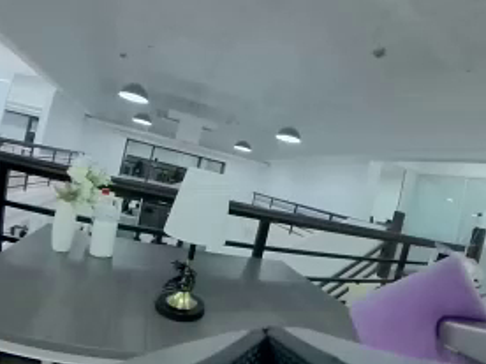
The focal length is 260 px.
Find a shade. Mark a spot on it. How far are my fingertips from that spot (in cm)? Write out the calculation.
Where the fingertips would meet: at (286, 316), depth: about 11.0 cm
Shade: at (199, 215), depth: about 60.9 cm
Forward = object depth - fingertip depth = 60.9 - 11.0 = 49.9 cm
Right of the fingertips: about -16.9 cm
Down from the fingertips: about -0.5 cm
Straight-line distance = sqrt(forward^2 + right^2 + down^2) = sqrt(49.9^2 + (-16.9)^2 + (-0.5)^2) = 52.7 cm
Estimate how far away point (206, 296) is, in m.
0.788
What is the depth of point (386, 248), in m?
3.950
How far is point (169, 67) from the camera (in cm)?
461.8
